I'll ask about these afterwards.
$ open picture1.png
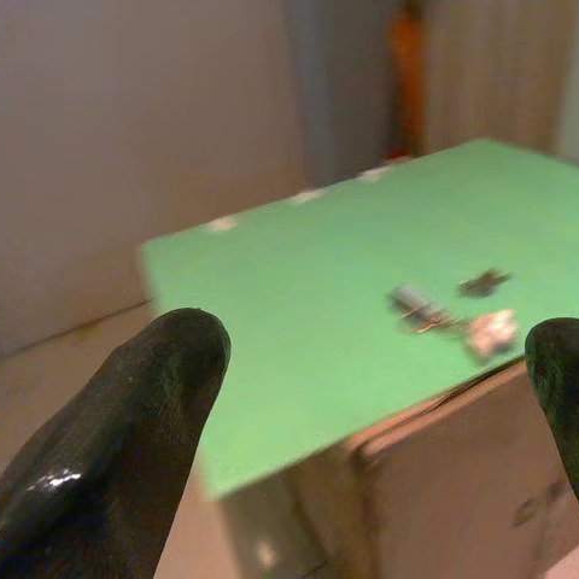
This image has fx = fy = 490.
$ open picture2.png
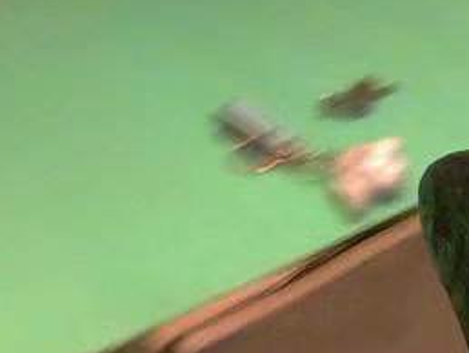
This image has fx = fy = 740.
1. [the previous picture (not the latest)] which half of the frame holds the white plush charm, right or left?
right
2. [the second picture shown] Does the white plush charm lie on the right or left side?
right
